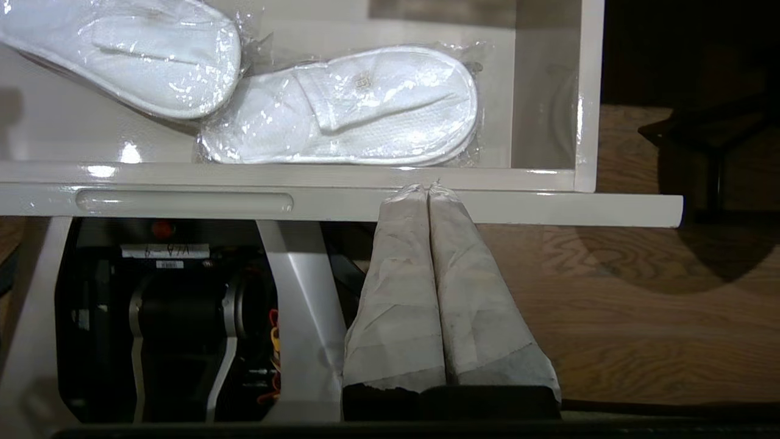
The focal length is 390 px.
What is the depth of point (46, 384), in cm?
55.3
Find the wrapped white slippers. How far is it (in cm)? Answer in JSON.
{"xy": [341, 110], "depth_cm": 36.1}
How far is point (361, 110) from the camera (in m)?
0.36
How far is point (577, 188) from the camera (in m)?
0.26
